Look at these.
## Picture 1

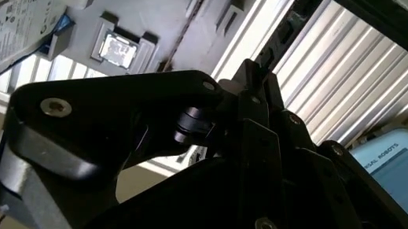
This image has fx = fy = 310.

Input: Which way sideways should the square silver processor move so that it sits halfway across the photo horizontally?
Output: right
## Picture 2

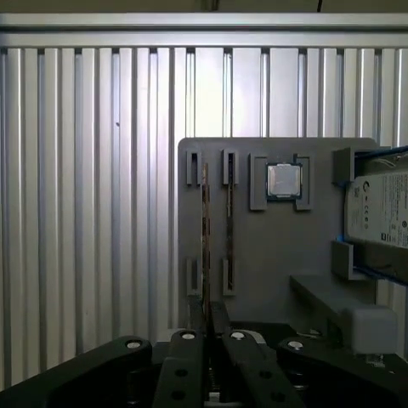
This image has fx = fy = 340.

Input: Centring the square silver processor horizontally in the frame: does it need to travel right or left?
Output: left
